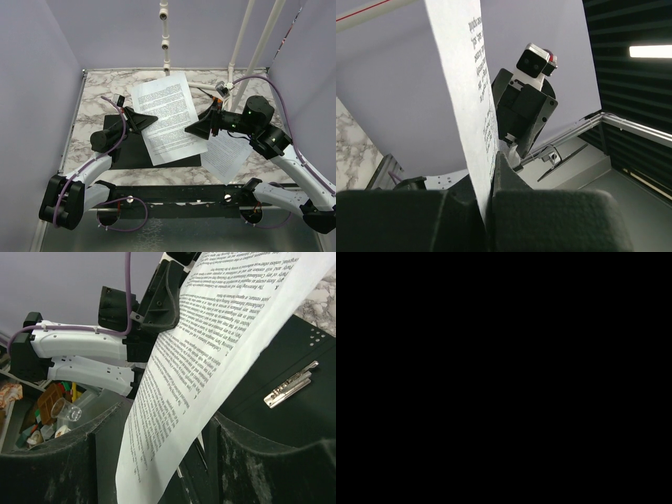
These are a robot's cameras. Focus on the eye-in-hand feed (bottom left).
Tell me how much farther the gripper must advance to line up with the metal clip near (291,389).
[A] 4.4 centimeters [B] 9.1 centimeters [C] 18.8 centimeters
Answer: C
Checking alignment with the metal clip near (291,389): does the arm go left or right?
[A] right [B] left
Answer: A
